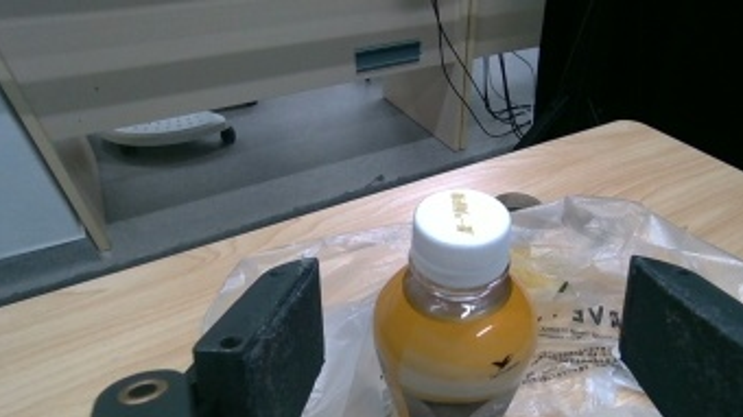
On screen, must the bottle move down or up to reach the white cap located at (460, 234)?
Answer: Up
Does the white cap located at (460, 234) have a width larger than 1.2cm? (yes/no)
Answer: Yes
